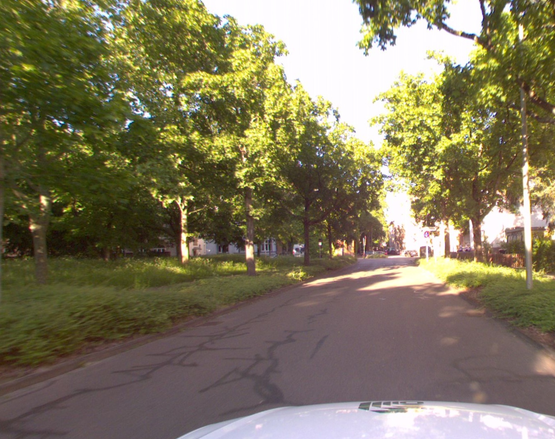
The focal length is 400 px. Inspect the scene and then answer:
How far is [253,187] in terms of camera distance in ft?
58.2

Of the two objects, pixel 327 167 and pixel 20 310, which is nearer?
pixel 20 310

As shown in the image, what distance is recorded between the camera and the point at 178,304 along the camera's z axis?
10138mm

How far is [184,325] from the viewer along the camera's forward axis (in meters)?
9.79

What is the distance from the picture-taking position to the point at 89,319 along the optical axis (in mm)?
7795

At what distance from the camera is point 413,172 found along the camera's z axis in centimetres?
1712

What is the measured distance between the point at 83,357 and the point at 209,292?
664 cm

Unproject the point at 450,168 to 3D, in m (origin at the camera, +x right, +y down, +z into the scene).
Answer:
(7.80, -2.35, 16.92)

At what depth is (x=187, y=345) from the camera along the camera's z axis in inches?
304

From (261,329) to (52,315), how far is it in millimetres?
3385

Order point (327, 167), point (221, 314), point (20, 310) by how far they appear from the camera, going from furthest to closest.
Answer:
point (327, 167) > point (221, 314) > point (20, 310)

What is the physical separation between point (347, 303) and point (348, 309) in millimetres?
1251

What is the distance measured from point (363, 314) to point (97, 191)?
5996mm

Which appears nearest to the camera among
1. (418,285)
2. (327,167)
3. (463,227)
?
(418,285)

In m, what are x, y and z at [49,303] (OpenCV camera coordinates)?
(-3.55, 1.40, 7.70)

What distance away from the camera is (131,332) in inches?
341

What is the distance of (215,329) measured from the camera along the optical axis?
9263 mm

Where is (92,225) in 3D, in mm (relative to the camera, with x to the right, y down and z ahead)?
(-10282, 455, 27461)

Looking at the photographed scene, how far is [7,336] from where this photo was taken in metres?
6.63

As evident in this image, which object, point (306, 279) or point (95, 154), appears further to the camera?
point (306, 279)

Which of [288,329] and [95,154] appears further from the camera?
[95,154]

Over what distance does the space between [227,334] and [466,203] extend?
12.5 m

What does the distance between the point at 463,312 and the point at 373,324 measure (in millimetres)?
2701
